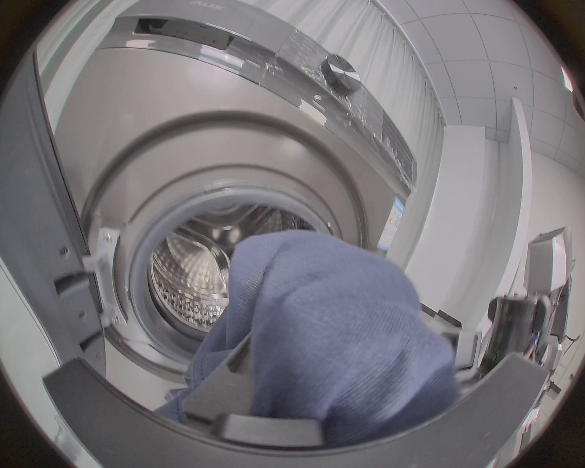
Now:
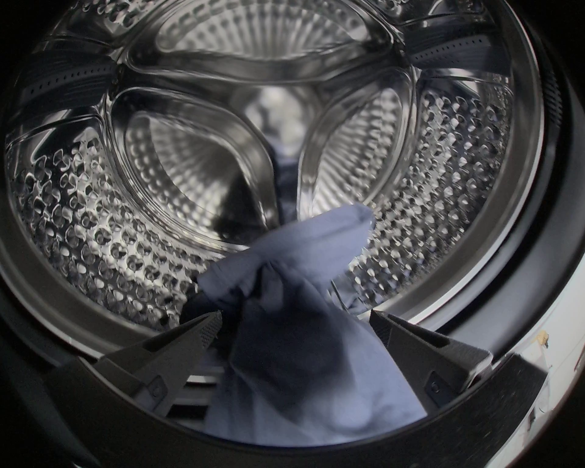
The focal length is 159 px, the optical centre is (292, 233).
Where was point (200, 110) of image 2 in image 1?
[193, 232]
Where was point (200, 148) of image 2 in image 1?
[192, 248]
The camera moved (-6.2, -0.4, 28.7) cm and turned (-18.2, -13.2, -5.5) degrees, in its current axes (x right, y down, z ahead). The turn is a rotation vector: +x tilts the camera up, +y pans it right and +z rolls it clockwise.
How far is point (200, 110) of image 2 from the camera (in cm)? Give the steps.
Match in image 1: (193, 232)
Lens distortion: too large to triangulate
Depth ≈ 15.2 cm
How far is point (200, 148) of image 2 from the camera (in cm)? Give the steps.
Match in image 1: (192, 248)
Lens distortion: too large to triangulate
Depth ≈ 18.4 cm
